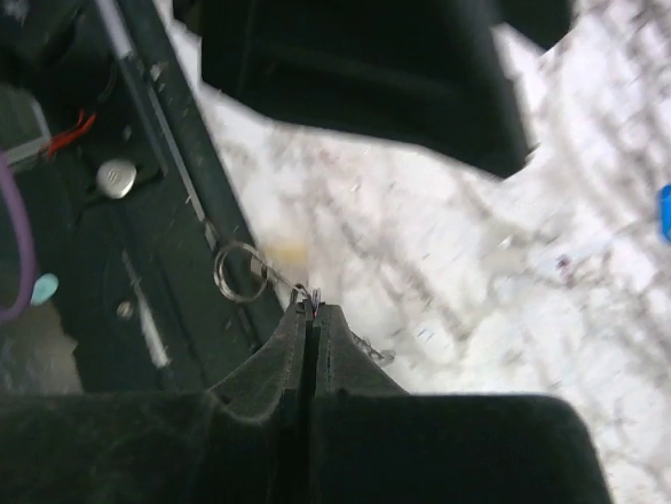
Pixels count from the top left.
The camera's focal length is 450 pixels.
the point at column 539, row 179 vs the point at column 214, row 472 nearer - the point at column 214, row 472
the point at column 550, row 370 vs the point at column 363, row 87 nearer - the point at column 363, row 87
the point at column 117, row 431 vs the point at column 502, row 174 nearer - the point at column 117, row 431
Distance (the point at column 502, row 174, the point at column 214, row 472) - 11.2 cm
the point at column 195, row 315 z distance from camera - 33.4 cm
